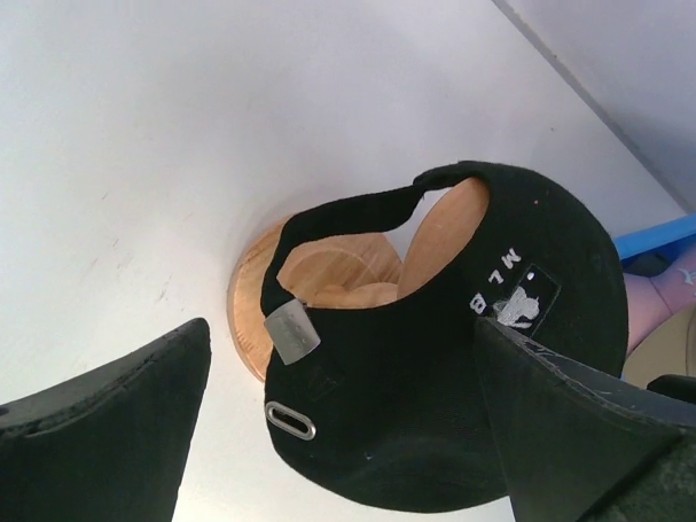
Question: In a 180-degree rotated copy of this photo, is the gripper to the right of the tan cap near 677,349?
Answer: yes

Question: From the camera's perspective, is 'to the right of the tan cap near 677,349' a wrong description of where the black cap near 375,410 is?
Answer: yes

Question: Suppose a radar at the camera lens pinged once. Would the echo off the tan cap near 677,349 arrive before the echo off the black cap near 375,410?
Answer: no

